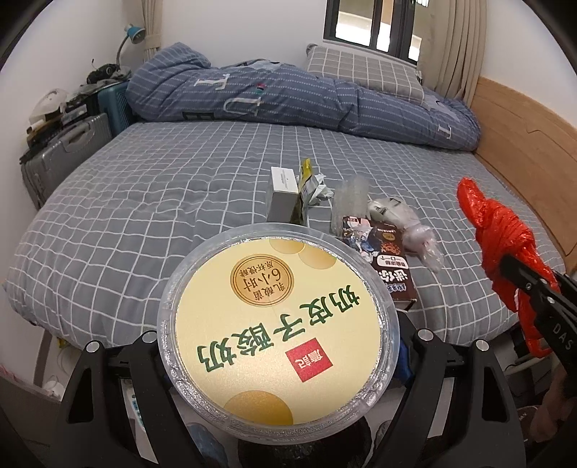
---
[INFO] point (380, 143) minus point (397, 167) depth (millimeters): 169
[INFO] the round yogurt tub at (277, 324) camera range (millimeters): 70
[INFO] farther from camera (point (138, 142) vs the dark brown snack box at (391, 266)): point (138, 142)
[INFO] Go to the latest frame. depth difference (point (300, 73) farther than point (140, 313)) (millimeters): 501
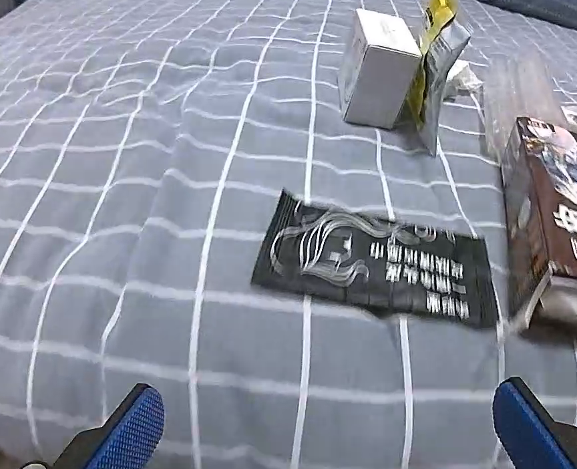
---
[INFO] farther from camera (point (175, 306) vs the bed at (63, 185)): bed at (63, 185)
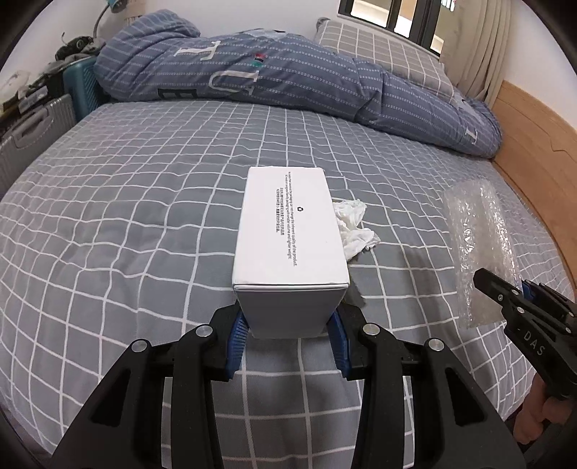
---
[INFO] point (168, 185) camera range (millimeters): 276
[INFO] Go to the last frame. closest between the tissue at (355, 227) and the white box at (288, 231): white box
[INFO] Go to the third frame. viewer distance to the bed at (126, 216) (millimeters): 222
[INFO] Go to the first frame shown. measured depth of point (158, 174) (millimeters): 465
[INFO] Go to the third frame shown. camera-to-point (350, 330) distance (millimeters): 80
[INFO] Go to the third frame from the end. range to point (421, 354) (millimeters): 65
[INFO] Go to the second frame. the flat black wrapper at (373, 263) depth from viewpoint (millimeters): 196
